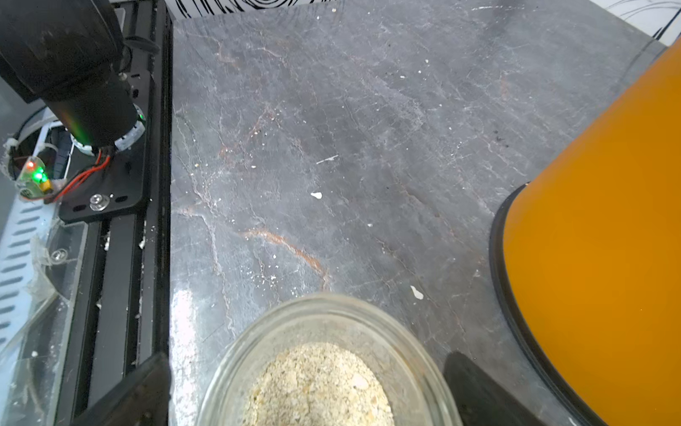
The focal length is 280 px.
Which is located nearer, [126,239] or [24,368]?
[24,368]

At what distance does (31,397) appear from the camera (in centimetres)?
16.1

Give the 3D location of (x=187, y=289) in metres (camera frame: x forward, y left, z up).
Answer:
(0.210, 0.121, -0.056)

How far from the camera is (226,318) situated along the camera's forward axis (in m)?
0.204

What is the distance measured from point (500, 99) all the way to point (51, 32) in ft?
1.430

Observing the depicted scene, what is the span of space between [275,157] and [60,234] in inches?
7.82

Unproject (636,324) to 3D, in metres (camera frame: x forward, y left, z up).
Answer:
(0.157, -0.143, -0.050)

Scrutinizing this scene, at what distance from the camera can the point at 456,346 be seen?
0.706ft

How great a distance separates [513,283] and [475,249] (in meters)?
0.039

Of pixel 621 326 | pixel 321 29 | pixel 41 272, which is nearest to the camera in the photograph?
pixel 621 326

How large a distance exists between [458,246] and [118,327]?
0.276 metres

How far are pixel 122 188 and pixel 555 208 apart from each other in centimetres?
34.1

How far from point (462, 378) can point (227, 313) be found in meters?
0.169

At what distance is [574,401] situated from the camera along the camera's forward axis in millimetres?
201

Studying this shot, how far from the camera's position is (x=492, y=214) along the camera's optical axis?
27.9cm

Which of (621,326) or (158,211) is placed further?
(158,211)

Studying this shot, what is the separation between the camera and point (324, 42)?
409 millimetres

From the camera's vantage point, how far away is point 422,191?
0.284 m

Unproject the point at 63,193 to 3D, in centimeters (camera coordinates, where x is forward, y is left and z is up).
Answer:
(22.2, 24.6, 1.6)

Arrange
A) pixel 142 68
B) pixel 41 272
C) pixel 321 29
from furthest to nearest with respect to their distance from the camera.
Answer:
pixel 321 29
pixel 142 68
pixel 41 272

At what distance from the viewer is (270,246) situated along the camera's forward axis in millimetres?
237

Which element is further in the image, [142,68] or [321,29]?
[321,29]

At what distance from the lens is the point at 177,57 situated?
1.184 ft
